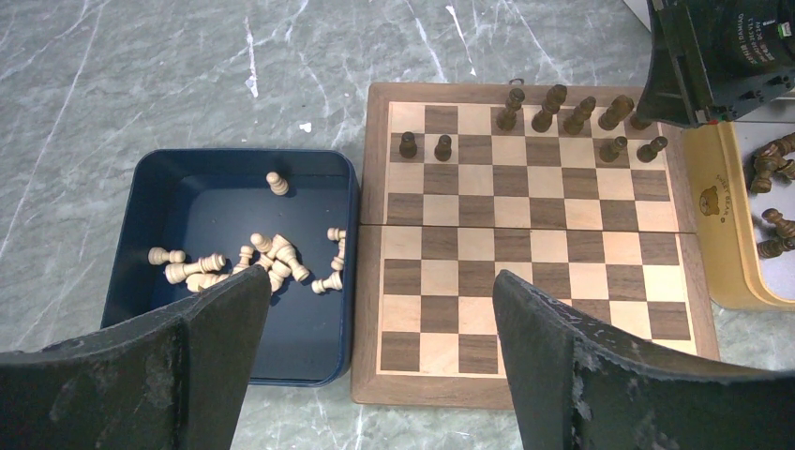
[request] How far left or right should I steer the arm to line up with the board at (525, 208)? I need it in inches.
[reply] 4.6 in to the right
[request] How far left or right should I steer the arm to line up with the blue tray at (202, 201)? I need it in inches.
[reply] 7.1 in to the left
[request] How far left or right should I steer the arm to line up with the pawn at (279, 187)? I need it in inches.
[reply] 4.1 in to the left
